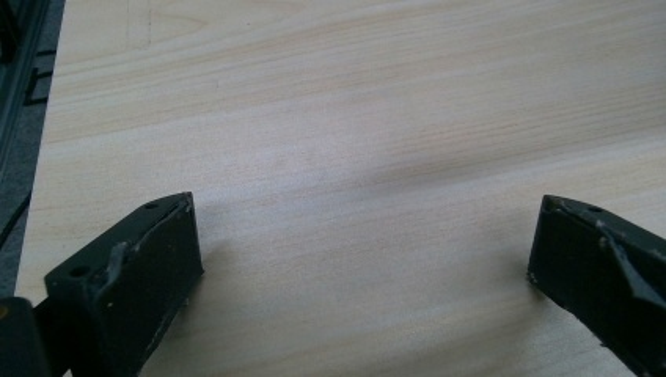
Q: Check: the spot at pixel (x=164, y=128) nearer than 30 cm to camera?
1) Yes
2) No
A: 1)
